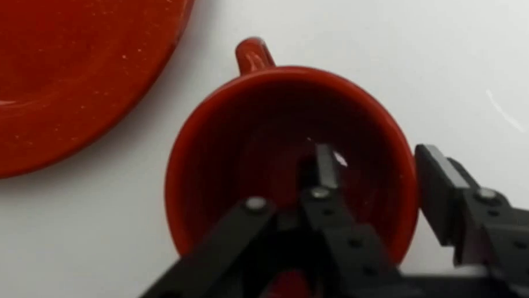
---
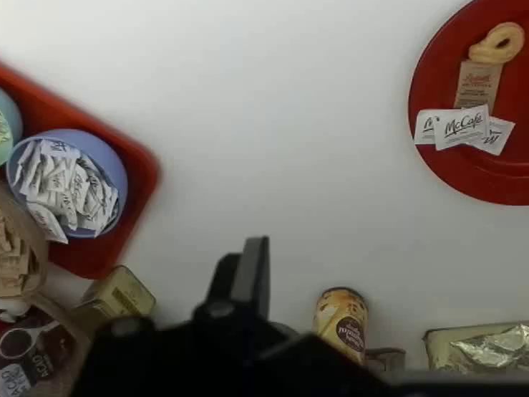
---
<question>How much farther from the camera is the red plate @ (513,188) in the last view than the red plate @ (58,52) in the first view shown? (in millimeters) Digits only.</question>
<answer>337</answer>
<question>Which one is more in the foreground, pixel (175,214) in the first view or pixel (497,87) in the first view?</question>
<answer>pixel (175,214) in the first view</answer>
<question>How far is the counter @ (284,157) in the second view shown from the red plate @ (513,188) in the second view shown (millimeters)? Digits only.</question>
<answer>279</answer>
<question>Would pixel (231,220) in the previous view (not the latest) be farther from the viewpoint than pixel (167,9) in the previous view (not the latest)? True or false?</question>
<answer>false</answer>
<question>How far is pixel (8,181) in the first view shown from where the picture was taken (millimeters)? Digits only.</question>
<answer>265</answer>
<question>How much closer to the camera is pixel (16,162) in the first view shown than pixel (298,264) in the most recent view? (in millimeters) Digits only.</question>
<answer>512</answer>
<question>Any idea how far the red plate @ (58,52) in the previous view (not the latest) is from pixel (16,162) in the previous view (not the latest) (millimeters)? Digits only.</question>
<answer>68</answer>
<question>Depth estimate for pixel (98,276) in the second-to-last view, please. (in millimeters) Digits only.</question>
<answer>250</answer>
